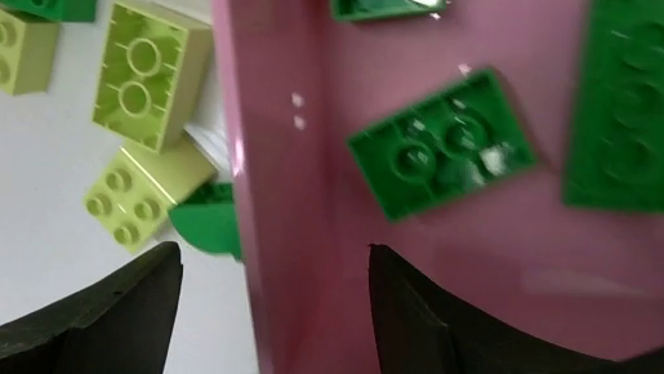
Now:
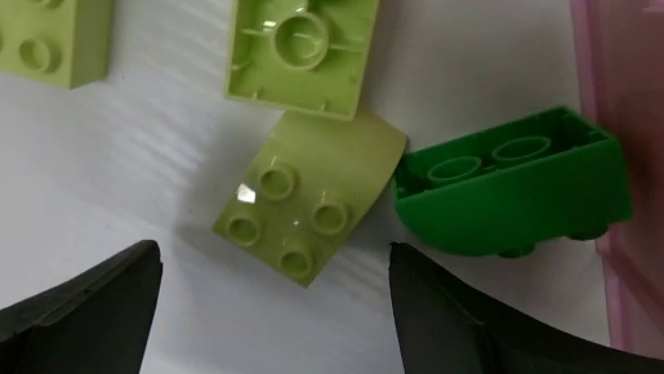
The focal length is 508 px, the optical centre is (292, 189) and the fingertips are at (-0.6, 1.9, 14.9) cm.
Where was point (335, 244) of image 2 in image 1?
[149, 228]
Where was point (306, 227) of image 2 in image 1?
[131, 214]
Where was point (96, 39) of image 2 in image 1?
[37, 67]
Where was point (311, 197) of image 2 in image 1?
[136, 195]
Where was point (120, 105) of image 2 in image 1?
[51, 109]
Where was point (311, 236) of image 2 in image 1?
[133, 220]
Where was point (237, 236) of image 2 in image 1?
[92, 210]
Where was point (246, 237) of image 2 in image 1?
[97, 212]
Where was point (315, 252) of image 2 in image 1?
[136, 230]
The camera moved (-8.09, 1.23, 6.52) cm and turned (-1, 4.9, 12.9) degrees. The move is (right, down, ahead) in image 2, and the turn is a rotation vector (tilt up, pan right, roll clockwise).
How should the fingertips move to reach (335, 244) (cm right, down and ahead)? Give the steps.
In image 1: (149, 228)
Lens distortion: small
Corrected for the turn = (149, 228) rotated by (1, -4.9, -12.9) degrees = (113, 257)
Shift in x = 113 - 335 = -222 px
Pixels from centre = 113 - 292 = -179 px
Depth = (focal length * move right - pixels from centre * move ahead) / shift = (508 * (-8.09) - (-179) * 6.52) / (-222) = (-4109.72 - (-1167.08)) / (-222) = -2942.64 / (-222) = 13.3 cm
Right of the camera = (x - centre x) * depth / focal length = (335 - 292) * 13.3 / 508 = 1.1 cm
Down from the camera = (y - centre y) * depth / focal length = (244 - 189) * 13.3 / 508 = 1.4 cm
From the fingertips = (right, down, depth) - fingertips = (1.1, 1.4, 13.3) - (-0.6, 1.9, 14.9) = (1.7, -0.5, -1.6) cm
If I closed now, would that point be between the fingertips? maybe
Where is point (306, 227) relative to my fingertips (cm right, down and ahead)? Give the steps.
In image 1: (131, 214)
Lens distortion: small
Corrected for the turn = (131, 214) rotated by (1, -4.9, -12.9) degrees = (91, 247)
Shift in x = 91 - 306 = -215 px
Pixels from centre = 91 - 292 = -201 px
Depth = (focal length * move right - pixels from centre * move ahead) / shift = (508 * (-8.09) - (-201) * 6.52) / (-215) = (-4109.72 - (-1310.52)) / (-215) = -2799.2 / (-215) = 13.0 cm
Right of the camera = (x - centre x) * depth / focal length = (306 - 292) * 13.0 / 508 = 0.4 cm
Down from the camera = (y - centre y) * depth / focal length = (227 - 189) * 13.0 / 508 = 1.0 cm
From the fingertips = (right, down, depth) - fingertips = (0.4, 1.0, 13.0) - (-0.6, 1.9, 14.9) = (1.0, -0.9, -1.9) cm
If I closed now, would that point be between the fingertips? no
